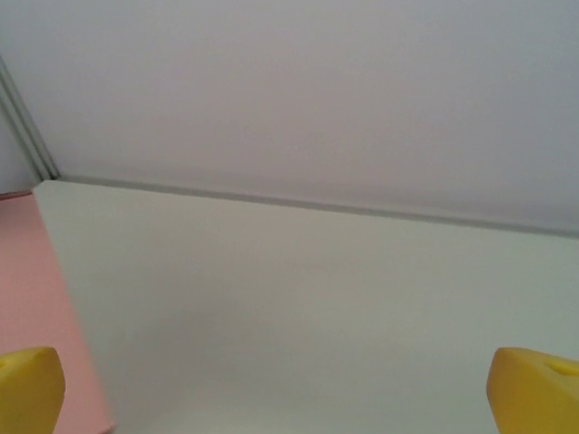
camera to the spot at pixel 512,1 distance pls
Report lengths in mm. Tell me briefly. Maybe 417 mm.
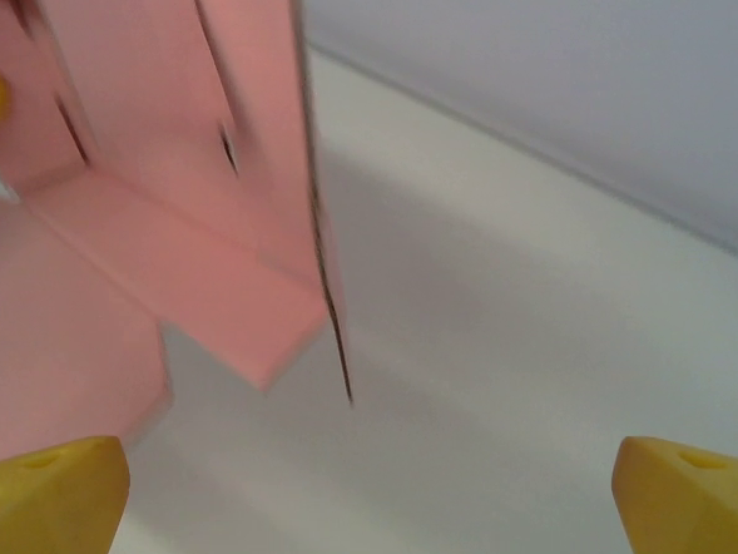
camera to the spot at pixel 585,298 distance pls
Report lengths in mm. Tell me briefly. Maybe 415 mm.
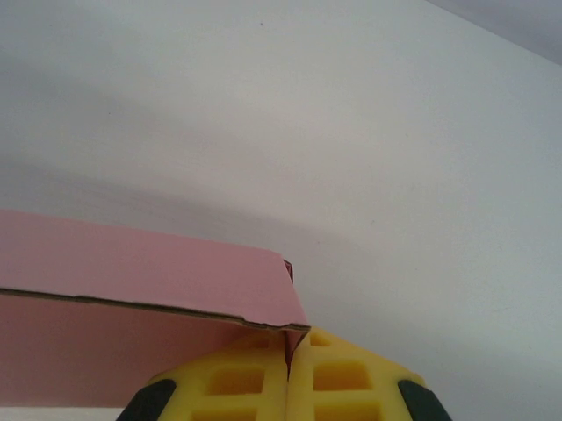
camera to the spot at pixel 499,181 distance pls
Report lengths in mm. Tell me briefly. Maybe 311 mm.
